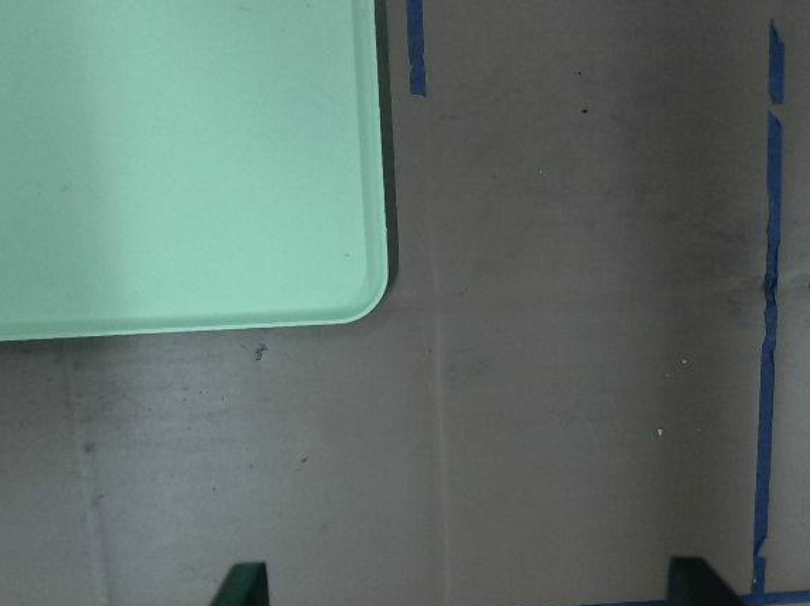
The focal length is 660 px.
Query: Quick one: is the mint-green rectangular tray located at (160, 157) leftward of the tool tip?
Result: Yep
